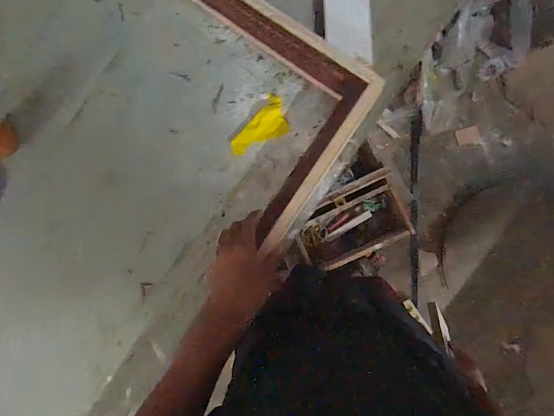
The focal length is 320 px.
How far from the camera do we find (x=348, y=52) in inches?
19.93

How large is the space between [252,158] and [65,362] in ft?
1.58

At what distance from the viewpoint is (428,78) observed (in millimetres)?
1221

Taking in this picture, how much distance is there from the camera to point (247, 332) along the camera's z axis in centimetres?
40.7

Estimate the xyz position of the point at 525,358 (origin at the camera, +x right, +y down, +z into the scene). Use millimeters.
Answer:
(920, 556, 1203)

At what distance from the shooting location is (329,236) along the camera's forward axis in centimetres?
127.4

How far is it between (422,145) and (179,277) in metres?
1.15

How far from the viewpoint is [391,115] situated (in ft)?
4.18

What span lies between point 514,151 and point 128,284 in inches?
58.52

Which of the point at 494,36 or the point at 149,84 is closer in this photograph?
the point at 149,84

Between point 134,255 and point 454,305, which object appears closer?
point 134,255

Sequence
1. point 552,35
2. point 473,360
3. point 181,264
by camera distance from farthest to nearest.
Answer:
point 473,360
point 552,35
point 181,264

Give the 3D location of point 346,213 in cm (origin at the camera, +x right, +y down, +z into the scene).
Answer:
(26.9, 2.2, 125.9)

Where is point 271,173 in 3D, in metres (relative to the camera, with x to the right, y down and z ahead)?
(-0.010, -0.057, 0.538)

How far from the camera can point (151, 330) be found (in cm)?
54.0

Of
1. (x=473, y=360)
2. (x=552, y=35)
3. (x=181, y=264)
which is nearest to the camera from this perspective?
(x=181, y=264)

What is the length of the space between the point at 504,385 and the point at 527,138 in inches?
38.10

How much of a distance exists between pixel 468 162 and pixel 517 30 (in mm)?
495

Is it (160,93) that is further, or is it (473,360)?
(473,360)

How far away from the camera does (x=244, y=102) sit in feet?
1.78

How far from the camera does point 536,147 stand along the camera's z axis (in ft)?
4.12

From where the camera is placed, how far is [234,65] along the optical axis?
0.55 m

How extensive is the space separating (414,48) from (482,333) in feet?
3.69
